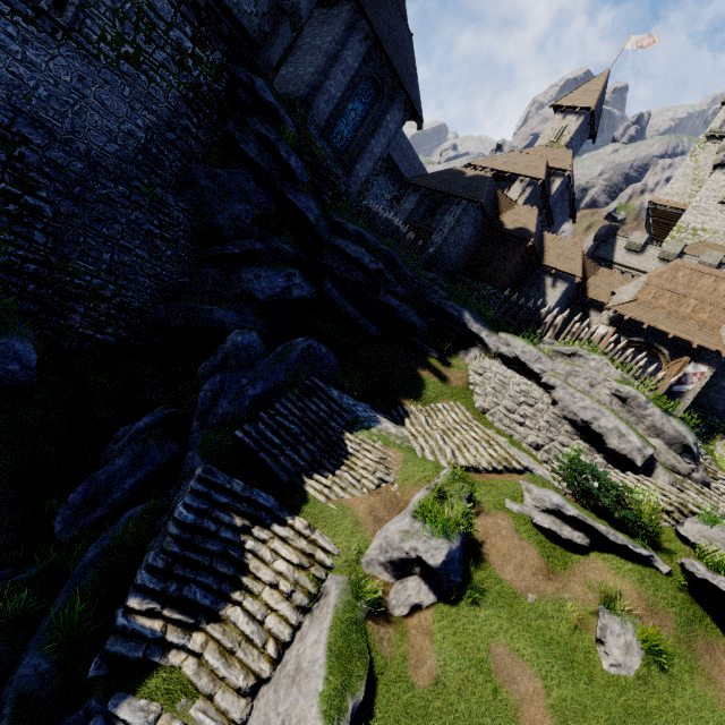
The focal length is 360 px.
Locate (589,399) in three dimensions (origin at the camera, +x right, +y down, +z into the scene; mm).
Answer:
(9619, 1559, 15352)

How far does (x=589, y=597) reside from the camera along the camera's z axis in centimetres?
873

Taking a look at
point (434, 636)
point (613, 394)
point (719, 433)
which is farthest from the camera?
point (719, 433)

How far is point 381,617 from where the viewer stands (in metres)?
7.98

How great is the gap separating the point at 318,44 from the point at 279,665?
73.6ft

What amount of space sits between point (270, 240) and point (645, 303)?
22529 mm

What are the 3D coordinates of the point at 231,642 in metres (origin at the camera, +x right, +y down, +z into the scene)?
(-2.56, 5.48, 7.08)

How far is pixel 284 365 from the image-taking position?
13430 mm

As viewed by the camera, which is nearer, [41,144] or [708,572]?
[708,572]

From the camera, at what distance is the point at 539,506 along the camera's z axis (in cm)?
1012

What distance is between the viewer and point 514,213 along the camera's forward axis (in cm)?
2630

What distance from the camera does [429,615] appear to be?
27.0 feet

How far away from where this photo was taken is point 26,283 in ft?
41.5

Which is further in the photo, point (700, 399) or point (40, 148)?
point (700, 399)

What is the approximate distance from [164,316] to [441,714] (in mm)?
16087

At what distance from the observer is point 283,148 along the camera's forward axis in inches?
604

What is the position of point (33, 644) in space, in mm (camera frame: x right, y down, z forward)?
(-5837, 4993, 6430)

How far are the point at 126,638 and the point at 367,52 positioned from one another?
2288cm

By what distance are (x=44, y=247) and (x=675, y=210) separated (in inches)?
2269

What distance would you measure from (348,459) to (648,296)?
22.3 meters

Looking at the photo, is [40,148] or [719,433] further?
[719,433]

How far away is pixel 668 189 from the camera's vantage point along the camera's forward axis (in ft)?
141

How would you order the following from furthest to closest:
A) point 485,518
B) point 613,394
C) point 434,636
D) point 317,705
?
point 613,394, point 485,518, point 434,636, point 317,705
